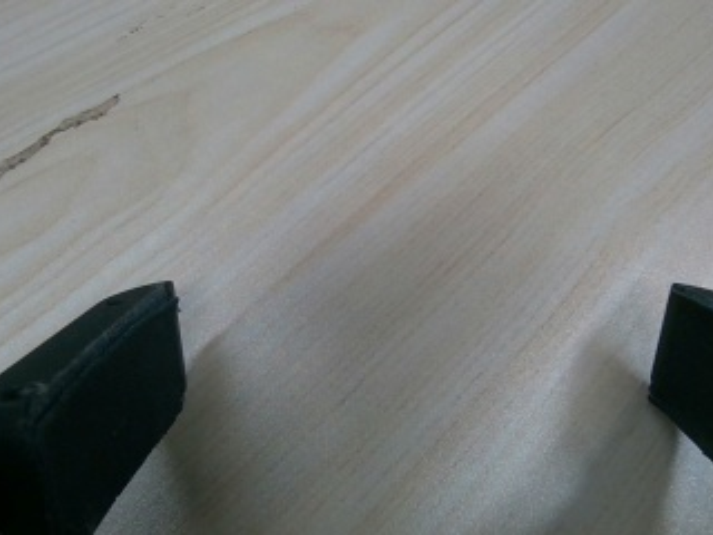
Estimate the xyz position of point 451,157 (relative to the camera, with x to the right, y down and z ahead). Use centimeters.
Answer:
(2.6, -3.0, 12.9)

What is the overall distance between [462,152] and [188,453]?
0.322 ft

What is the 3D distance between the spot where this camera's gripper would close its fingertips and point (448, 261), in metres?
0.013

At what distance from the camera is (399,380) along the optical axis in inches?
4.11

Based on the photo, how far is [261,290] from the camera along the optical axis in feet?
0.376

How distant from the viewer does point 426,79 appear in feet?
0.464

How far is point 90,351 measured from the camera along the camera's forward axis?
6.5 cm

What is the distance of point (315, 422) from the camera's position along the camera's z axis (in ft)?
0.333

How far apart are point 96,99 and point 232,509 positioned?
0.388 ft

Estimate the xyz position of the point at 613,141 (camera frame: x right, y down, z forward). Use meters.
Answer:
(0.071, -0.035, 0.130)

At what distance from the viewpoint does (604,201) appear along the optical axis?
122 mm

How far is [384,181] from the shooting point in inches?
4.98

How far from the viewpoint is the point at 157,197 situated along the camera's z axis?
0.416 ft

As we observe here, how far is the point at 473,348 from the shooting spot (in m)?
0.107

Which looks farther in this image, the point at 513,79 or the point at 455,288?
the point at 513,79

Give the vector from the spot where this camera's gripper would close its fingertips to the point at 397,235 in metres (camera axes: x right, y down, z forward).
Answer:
(-0.004, -0.016, 0.007)

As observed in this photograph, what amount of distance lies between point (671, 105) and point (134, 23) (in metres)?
0.165

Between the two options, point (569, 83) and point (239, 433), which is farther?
point (569, 83)

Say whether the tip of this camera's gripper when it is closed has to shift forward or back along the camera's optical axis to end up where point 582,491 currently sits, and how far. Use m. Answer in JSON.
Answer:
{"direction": "back", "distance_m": 0.019}

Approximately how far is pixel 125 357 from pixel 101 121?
0.095 m

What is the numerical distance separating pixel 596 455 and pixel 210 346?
8.5 centimetres

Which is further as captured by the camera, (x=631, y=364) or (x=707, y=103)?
(x=707, y=103)

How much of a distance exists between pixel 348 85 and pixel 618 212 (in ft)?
0.269

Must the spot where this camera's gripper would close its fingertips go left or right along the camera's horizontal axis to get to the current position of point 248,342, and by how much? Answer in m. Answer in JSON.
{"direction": "left", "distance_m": 0.038}

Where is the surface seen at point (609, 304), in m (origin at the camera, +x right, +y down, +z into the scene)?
(0.059, 0.009, 0.110)
